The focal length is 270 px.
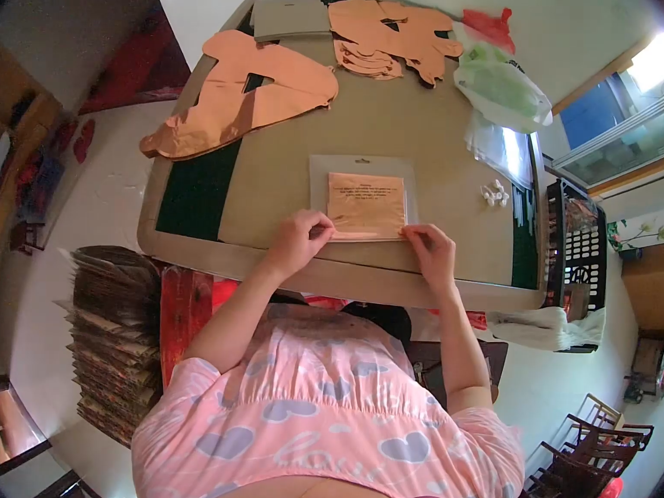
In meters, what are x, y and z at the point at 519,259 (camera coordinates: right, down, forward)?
(0.432, 0.025, 0.500)

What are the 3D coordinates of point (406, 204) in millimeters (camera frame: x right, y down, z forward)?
(137, -82, 468)

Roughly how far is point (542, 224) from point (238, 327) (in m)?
0.710

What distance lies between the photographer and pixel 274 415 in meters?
0.227

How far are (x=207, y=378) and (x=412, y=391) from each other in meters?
0.261

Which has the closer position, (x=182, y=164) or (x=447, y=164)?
(x=182, y=164)

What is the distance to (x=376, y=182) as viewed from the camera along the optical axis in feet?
1.504

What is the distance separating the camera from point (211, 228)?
0.427m

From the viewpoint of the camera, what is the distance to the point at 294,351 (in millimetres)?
357

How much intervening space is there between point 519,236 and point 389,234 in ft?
1.118

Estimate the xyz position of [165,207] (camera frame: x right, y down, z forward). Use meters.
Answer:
(-0.313, -0.077, 0.424)

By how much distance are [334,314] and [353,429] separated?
0.358 metres

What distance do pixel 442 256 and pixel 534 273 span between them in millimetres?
338

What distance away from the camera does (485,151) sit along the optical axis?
512 millimetres

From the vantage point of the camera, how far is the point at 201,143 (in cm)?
43.9

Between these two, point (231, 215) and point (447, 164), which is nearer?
point (231, 215)

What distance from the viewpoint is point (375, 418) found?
0.778 feet

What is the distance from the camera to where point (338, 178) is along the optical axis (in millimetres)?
452

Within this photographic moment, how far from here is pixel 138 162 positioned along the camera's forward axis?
1069 mm

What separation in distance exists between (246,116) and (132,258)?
0.347 metres
